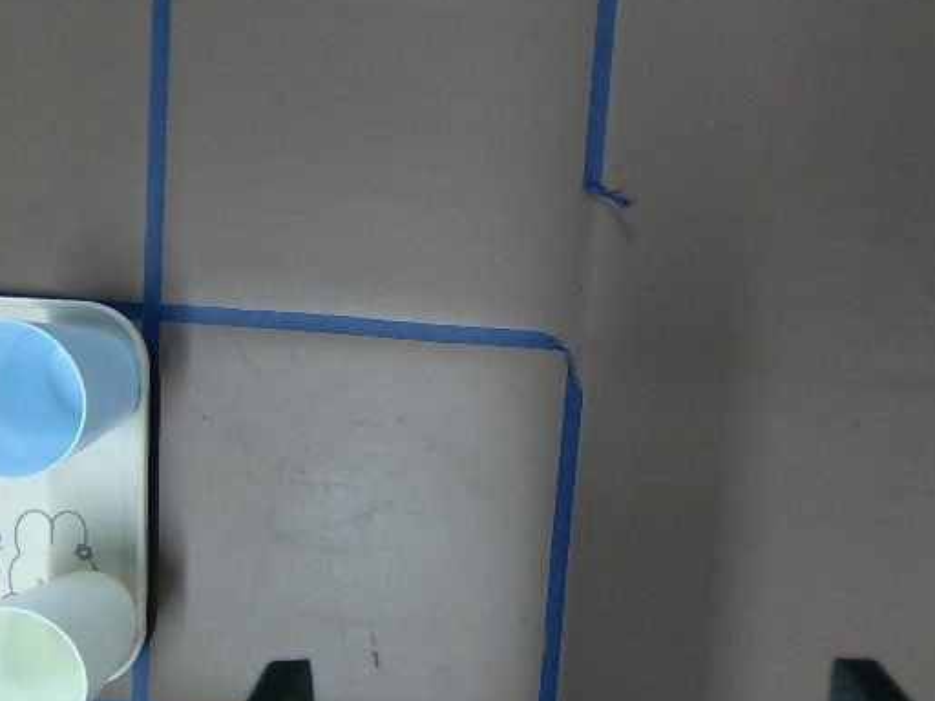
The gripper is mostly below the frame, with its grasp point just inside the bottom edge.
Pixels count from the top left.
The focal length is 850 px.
Question: Tell me how far the end effector's fingertips are from the cup at (24, 661). (Unit: centimetres) Digits only.
Answer: 43.7

